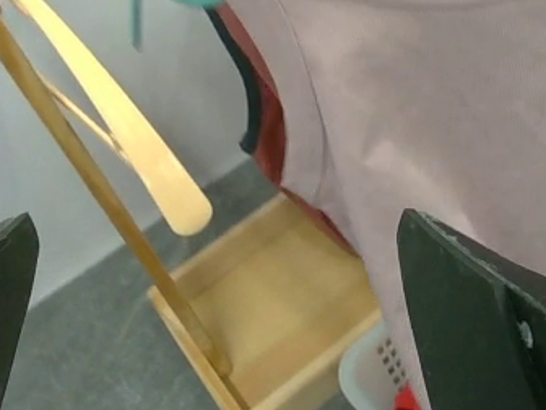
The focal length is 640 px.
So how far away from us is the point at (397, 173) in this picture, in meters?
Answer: That's 0.350 m.
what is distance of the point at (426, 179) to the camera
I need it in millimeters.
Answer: Close to 355 mm.
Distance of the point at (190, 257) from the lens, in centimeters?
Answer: Its depth is about 87.9 cm.
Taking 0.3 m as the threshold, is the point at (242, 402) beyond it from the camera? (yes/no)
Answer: Yes
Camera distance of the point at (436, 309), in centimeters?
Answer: Depth: 12.8 cm.
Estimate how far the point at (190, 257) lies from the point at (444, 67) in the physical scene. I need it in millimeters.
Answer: I'd say 605 mm.
